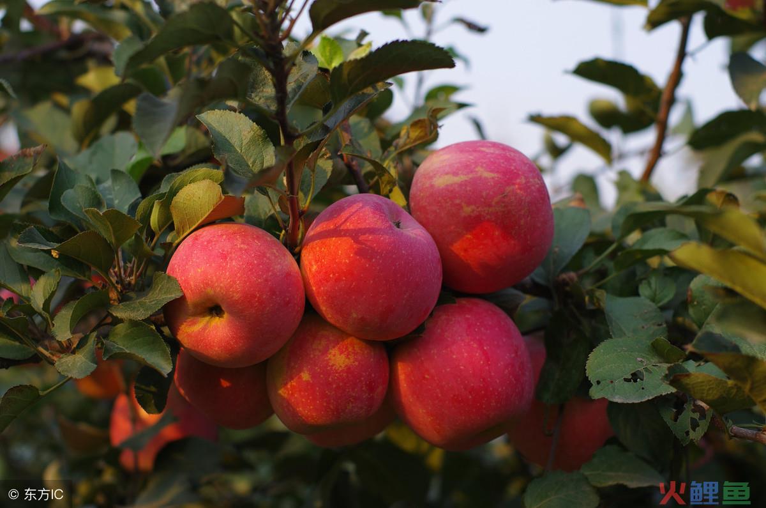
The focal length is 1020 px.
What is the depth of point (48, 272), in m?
0.59
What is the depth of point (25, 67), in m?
0.99
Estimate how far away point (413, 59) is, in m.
0.52
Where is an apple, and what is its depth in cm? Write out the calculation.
Location: (483, 213)
Endpoints: (449, 146), (517, 281)
Size in pixels = √((517 − 449)² + (281 − 146)²) = 151 px
Physical size ≈ 9.0 cm
Distance from the camera = focal length × physical size / size in pixels = 1020 × 9.0 / 151 = 60.8 cm
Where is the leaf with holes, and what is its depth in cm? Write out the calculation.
Location: (627, 370)
Endpoints: (585, 365), (664, 376)
Size in pixels = √((664 − 585)² + (376 − 365)²) = 80 px
Physical size ≈ 4.5 cm
Distance from the camera = focal length × physical size / size in pixels = 1020 × 4.5 / 80 = 57.4 cm
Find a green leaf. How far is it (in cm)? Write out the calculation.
Location: (387, 65)
Endpoints: (330, 82), (443, 50)
Size in pixels = √((443 − 330)² + (82 − 50)²) = 117 px
Physical size ≈ 6.0 cm
Distance from the camera = focal length × physical size / size in pixels = 1020 × 6.0 / 117 = 52.3 cm
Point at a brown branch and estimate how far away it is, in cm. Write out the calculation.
Location: (667, 99)
Endpoints: (647, 180), (689, 16)
Size in pixels = √((689 − 647)² + (180 − 16)²) = 169 px
Physical size ≈ 14.2 cm
Distance from the camera = focal length × physical size / size in pixels = 1020 × 14.2 / 169 = 85.7 cm
